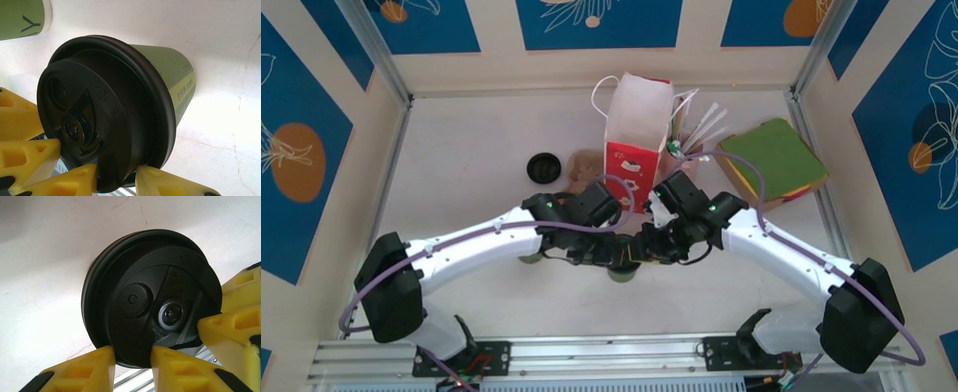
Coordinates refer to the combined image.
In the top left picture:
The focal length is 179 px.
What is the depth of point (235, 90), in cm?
14.8
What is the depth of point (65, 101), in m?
0.094
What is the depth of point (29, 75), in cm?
34.1
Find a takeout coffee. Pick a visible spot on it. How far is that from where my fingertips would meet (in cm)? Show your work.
Where the fingertips would meet: pixel (118, 172), depth ≈ 9.4 cm
Takeout coffee: pixel (108, 113), depth ≈ 7.5 cm
Ahead = object depth − fingertip depth = 7.5 − 9.4 = -1.9 cm
Right of the fingertips ≈ -0.5 cm
Down from the fingertips ≈ -3.2 cm
Distance = √(ahead² + right² + down²) = √((-1.9)² + (-0.5)² + (-3.2)²) = 3.8 cm
